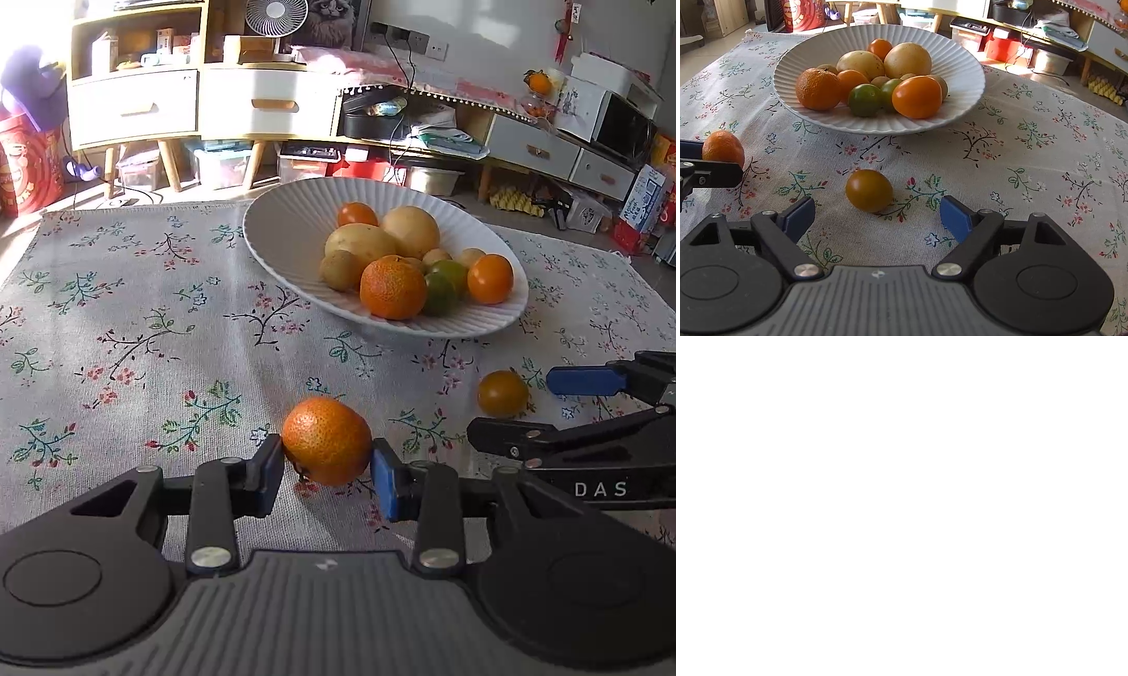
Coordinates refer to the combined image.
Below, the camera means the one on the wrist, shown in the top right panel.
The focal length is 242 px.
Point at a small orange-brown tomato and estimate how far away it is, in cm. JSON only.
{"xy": [869, 190], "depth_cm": 15.0}
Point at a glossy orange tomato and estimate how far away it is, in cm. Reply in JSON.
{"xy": [916, 96], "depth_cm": 16.7}
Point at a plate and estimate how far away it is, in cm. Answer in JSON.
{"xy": [879, 128], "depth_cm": 16.6}
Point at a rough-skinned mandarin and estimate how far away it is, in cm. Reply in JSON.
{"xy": [818, 88], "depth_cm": 17.0}
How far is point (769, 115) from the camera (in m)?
0.225
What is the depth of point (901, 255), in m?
0.135
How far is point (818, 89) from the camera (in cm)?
17.1
